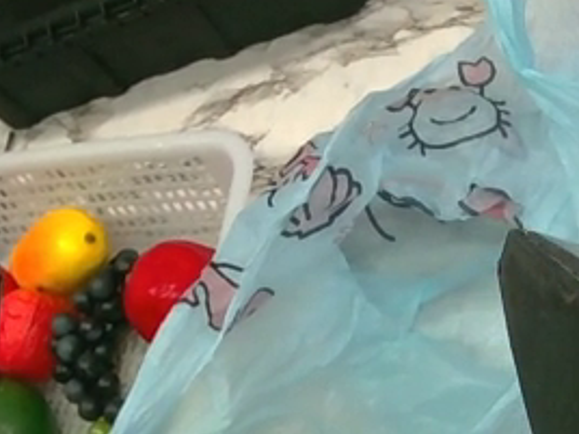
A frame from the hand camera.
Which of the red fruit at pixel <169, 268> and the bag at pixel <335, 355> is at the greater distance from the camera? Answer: It would be the red fruit.
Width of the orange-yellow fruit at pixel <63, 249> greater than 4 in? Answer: No.
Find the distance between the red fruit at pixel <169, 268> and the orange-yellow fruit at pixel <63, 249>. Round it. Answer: Looks like 0.11 m.
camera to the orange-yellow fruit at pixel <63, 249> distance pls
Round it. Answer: That's 0.61 m.
